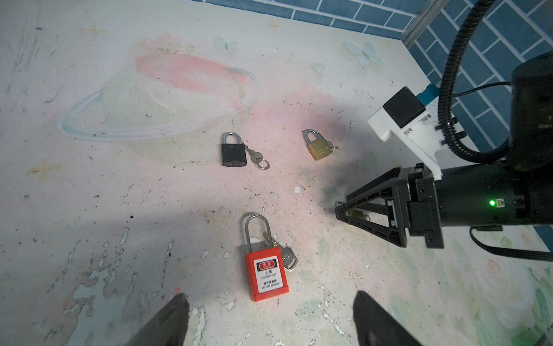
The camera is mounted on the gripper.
[request] If someone at the camera is told to take the rightmost of the two, which do they pick, the black padlock at (233, 150) or the brass padlock at (319, 147)?
[1] the black padlock
[2] the brass padlock
[reply] [2]
[request] If you crop this photo a little at a time from the top edge, which of the black padlock at (233, 150) or the red padlock at (268, 282) gets cut off first?
[1] the black padlock
[2] the red padlock
[reply] [1]
[request] If this photo were rotated 180 degrees, which side of the black padlock at (233, 150) would the brass padlock at (319, 147) be on: right or left?
[1] left
[2] right
[reply] [1]
[request] If you set aside whichever of the red padlock at (268, 282) and the brass padlock at (319, 147) is farther from the camera, is the brass padlock at (319, 147) what remains?
[1] yes
[2] no
[reply] [2]
